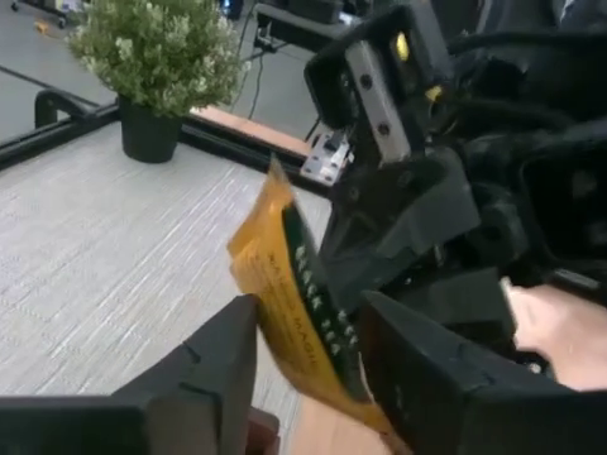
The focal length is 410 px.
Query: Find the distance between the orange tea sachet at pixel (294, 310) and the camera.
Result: around 94 millimetres
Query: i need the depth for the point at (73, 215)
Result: around 379 millimetres
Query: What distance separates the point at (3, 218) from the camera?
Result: around 346 millimetres
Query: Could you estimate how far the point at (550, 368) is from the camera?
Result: around 161 millimetres
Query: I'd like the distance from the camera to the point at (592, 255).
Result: around 154 millimetres
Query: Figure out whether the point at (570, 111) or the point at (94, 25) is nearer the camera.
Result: the point at (570, 111)
